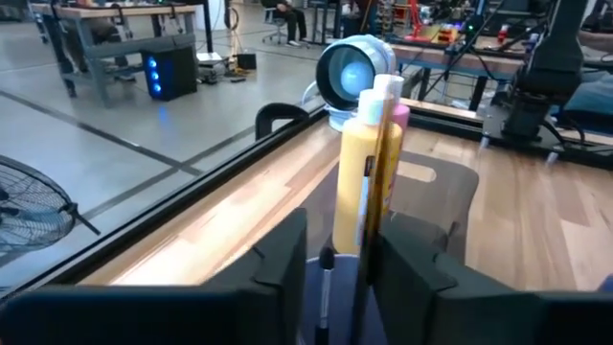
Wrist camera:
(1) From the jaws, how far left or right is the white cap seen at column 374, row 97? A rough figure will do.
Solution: Right by 4 centimetres
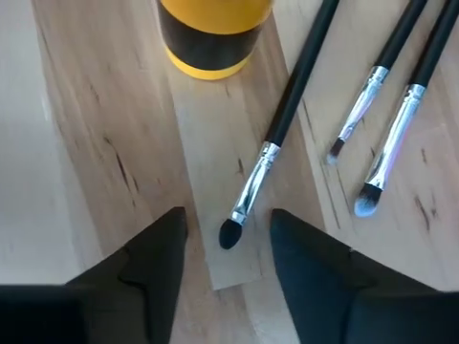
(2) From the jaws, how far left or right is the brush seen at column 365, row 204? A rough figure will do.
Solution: Right by 5 centimetres
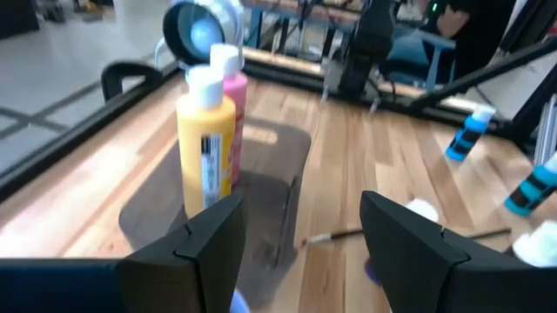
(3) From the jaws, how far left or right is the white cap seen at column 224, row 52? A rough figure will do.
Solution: Left by 6 centimetres
